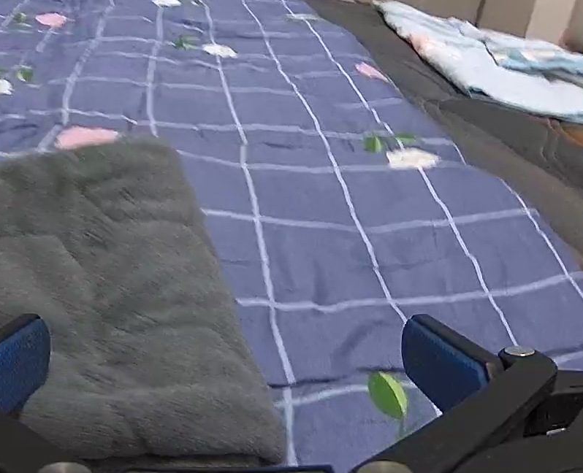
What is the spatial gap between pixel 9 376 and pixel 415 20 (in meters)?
1.123

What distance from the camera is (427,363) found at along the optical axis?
0.121 meters

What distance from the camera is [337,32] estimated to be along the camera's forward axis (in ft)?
2.246

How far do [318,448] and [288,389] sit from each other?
0.030 m

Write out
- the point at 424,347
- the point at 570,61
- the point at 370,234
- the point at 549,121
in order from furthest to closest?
the point at 570,61
the point at 549,121
the point at 370,234
the point at 424,347

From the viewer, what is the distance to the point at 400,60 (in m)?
0.853

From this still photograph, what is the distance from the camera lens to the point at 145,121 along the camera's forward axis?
0.386 m

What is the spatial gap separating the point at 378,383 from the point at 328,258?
8.8cm

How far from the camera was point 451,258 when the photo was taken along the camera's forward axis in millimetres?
321

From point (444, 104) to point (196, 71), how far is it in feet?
1.202

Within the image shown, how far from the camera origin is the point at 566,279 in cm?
32.2

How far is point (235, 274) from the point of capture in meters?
0.262

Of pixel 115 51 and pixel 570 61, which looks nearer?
pixel 115 51

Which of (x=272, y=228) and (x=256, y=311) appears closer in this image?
(x=256, y=311)

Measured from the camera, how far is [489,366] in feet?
0.312

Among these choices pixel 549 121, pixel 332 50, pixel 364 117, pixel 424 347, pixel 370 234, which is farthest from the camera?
pixel 549 121

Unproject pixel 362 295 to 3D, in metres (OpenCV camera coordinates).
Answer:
(0.036, 0.030, 0.277)

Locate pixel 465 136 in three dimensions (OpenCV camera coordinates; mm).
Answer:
(207, -114, 618)

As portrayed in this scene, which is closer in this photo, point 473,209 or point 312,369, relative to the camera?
point 312,369

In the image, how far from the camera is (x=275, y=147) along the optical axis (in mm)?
396

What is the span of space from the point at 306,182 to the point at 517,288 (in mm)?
153

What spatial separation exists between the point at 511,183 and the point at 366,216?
10.71 inches

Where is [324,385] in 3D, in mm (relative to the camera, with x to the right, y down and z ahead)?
(14, 61, 221)
